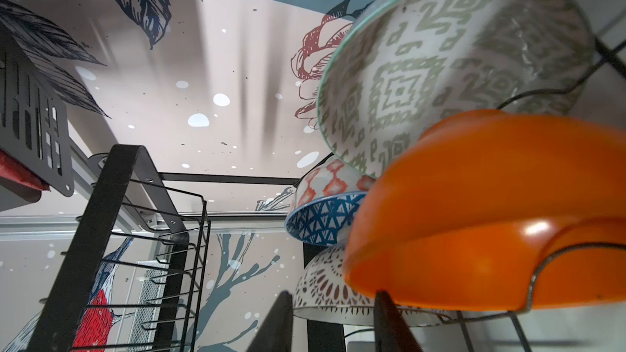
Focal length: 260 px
Going by the picture, should the grey-green patterned bowl seen at (x=467, y=38) be shifted right or left to make it less off-centre?
A) right B) left
Answer:
B
Would someone who claims the orange bowl seen at (x=506, y=187) lies right of the image centre be mistaken?
A) no B) yes
Answer:
A
